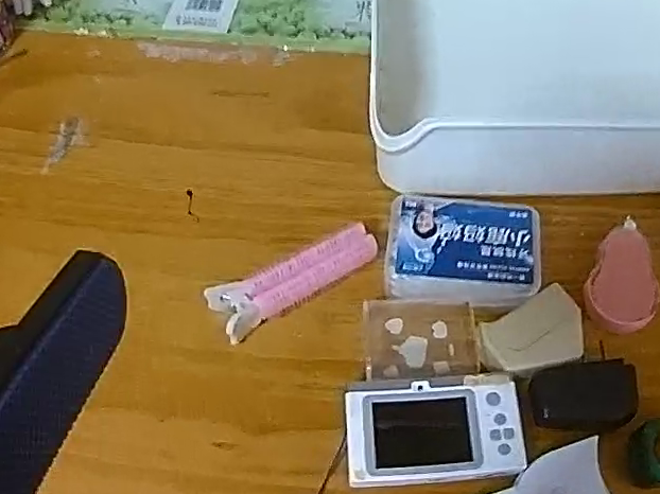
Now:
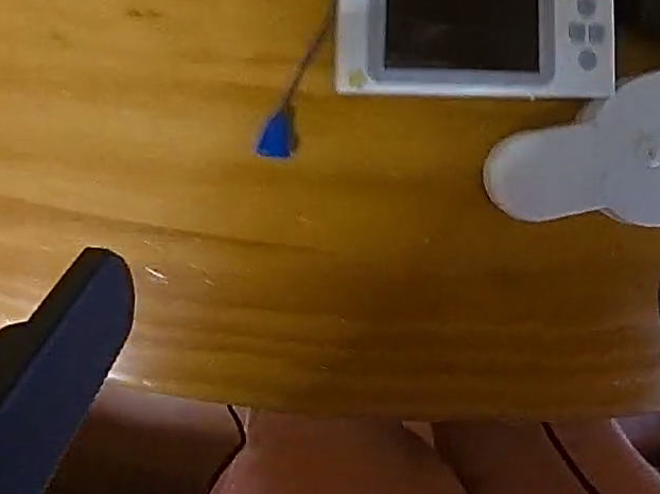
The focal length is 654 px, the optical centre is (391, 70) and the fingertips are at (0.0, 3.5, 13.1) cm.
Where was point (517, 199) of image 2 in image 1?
out of view
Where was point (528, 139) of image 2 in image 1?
out of view
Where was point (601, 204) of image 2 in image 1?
out of view
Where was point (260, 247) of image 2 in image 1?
out of view
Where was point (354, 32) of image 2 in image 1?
[357, 450]
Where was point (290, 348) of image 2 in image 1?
out of view
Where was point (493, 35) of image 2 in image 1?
[442, 443]
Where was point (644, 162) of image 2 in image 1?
out of view
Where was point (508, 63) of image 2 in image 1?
[453, 458]
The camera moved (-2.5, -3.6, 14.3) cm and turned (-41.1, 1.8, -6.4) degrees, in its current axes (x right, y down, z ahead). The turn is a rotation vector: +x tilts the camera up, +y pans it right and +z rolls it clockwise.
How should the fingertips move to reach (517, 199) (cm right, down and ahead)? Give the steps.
Match in image 1: out of view, so can't triangulate
Estimated depth ≈ 21.2 cm
Right of the camera ≈ 4.2 cm
Down from the camera ≈ 4.3 cm
Offset = (right, down, depth) − fingertips = (4.2, 4.3, 21.2) − (0.0, 3.5, 13.1) = (4.2, 0.8, 8.1) cm
Between the fingers? no
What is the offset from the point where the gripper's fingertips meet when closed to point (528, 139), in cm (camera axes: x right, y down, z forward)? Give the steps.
Match in image 1: out of view, so can't triangulate
Estimated depth ≈ 21.0 cm
Right of the camera = (x − centre x) × depth / focal length = (528 − 391) × 21.0 / 654 = 4.4 cm
Down from the camera = (y − centre y) × depth / focal length = (139 − 70) × 21.0 / 654 = 2.2 cm
Offset = (right, down, depth) − fingertips = (4.4, 2.2, 21.0) − (0.0, 3.5, 13.1) = (4.4, -1.3, 7.9) cm
Between the fingers? no
